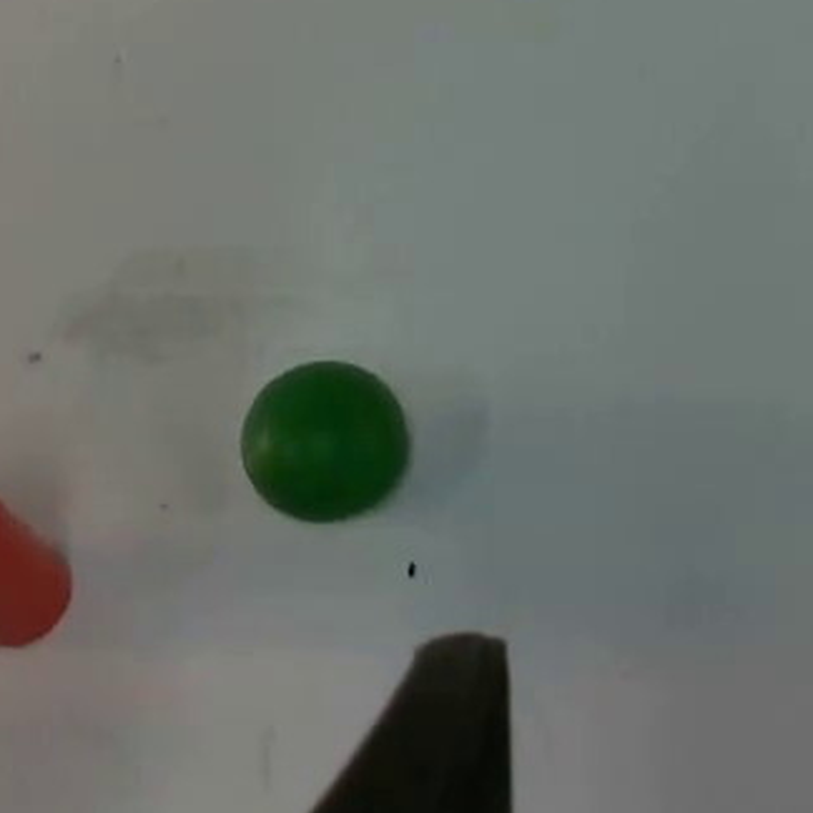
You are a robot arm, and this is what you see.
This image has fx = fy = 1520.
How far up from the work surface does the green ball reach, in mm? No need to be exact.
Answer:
38
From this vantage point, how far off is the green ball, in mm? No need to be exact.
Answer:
393
